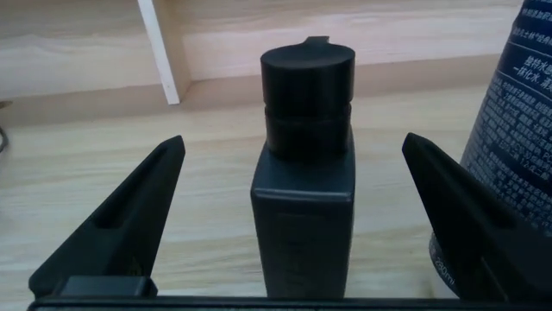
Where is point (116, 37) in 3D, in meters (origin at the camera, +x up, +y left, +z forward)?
(0.188, 0.251, 0.443)

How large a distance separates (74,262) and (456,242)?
104 millimetres

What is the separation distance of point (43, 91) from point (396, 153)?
580 mm

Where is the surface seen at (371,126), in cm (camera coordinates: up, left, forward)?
(3.2, -10.3, 30.0)

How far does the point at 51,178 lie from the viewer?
279 mm

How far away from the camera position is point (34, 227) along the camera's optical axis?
0.223 meters

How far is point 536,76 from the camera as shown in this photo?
0.312 ft

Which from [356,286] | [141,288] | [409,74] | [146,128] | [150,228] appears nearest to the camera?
[141,288]

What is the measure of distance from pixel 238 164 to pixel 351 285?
0.142 meters

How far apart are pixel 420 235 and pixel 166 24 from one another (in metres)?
0.399

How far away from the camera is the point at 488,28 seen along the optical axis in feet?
1.533

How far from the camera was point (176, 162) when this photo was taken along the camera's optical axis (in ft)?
0.360

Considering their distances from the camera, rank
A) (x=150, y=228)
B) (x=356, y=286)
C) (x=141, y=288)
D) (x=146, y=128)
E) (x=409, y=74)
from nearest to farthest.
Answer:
(x=141, y=288) < (x=150, y=228) < (x=356, y=286) < (x=146, y=128) < (x=409, y=74)

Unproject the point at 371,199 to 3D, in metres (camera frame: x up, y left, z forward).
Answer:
(-0.032, -0.072, 0.209)

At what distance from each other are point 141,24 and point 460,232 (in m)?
0.486

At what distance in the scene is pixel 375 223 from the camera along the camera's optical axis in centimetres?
19.1

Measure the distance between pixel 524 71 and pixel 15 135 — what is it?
1.671 ft

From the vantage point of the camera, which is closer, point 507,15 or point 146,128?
point 146,128

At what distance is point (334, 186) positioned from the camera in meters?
0.086

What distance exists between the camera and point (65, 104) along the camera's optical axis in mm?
445

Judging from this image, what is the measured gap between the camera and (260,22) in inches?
17.10

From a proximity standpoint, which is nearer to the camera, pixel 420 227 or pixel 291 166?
pixel 291 166

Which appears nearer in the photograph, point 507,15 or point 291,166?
point 291,166
